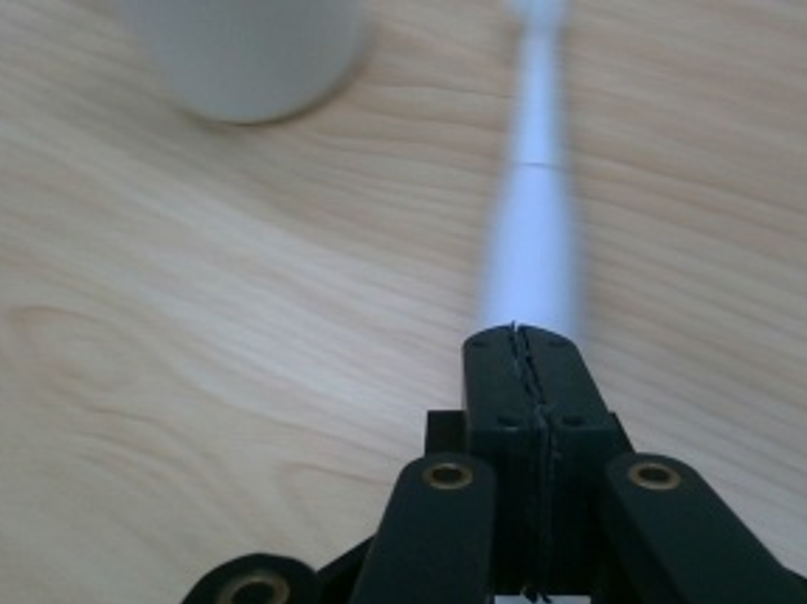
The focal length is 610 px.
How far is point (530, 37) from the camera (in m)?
0.199
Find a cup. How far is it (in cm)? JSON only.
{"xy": [254, 57], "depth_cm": 17.1}
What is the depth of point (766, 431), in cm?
13.8
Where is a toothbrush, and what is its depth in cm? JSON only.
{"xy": [532, 287], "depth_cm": 15.9}
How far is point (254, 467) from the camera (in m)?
0.147
